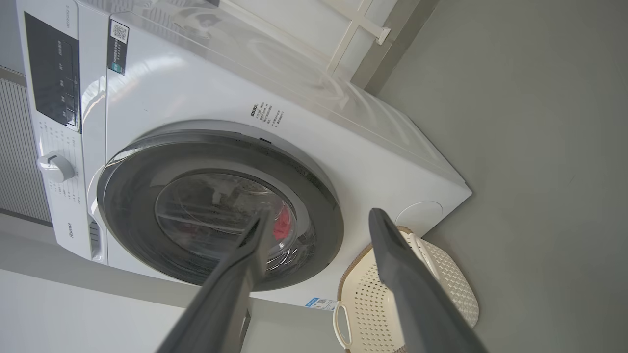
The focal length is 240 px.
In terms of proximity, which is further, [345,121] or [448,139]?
[448,139]

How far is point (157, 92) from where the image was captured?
363 mm

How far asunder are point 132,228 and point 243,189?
23.6 cm

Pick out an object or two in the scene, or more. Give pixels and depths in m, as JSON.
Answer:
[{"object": "dial", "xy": [56, 166], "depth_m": 0.418}]

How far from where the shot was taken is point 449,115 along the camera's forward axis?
703mm

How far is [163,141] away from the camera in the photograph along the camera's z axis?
357mm

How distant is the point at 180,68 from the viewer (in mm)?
343

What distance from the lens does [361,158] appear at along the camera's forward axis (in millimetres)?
452

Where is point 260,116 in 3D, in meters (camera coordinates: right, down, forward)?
(-0.085, -0.129, 0.393)

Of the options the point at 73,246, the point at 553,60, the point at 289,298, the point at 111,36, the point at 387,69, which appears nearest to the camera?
the point at 111,36

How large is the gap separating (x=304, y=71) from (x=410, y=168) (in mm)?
376

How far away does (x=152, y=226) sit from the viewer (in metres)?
0.513

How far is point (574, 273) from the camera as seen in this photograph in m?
0.345

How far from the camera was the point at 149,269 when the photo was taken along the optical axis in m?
0.633

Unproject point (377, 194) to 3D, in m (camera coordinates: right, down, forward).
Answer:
(0.139, -0.002, 0.510)

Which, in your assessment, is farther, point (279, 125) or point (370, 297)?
point (370, 297)

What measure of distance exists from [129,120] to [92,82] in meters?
0.068

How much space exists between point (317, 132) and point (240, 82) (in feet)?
0.471
